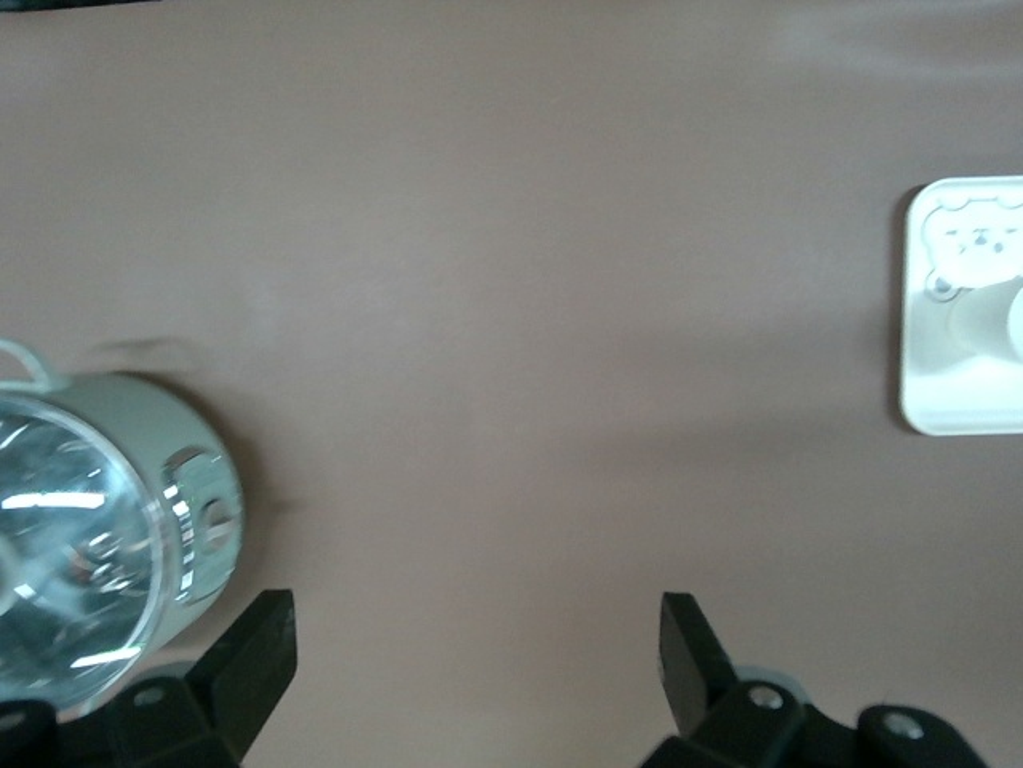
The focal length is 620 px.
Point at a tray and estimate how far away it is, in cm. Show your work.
Position in the image: (935, 402)
Edges: (960, 178), (960, 434)
Span in the image = 434 - 178 = 256 px
True span ≈ 22.3 cm
Depth = focal length · true span / span in the image = 620 · 22.3 / 256 = 54.0 cm
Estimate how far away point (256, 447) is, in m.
0.57
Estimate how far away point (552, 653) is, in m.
0.58
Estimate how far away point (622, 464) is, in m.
0.56
